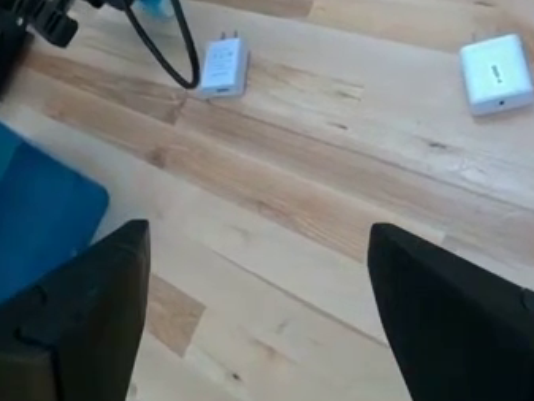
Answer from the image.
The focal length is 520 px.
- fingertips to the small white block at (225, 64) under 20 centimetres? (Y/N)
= N.
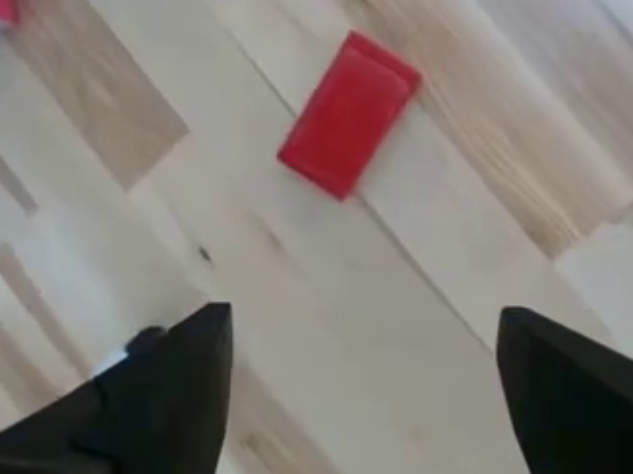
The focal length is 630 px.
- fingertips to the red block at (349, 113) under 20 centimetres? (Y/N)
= Y.
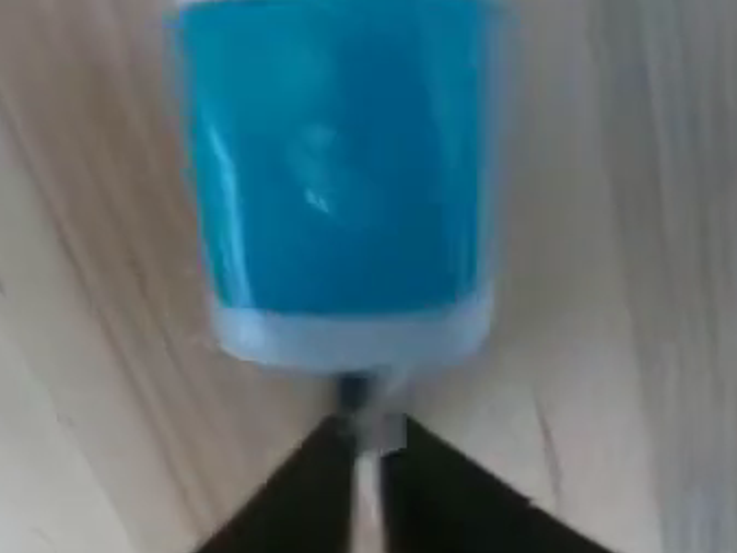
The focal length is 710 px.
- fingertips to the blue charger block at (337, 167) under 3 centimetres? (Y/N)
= N.
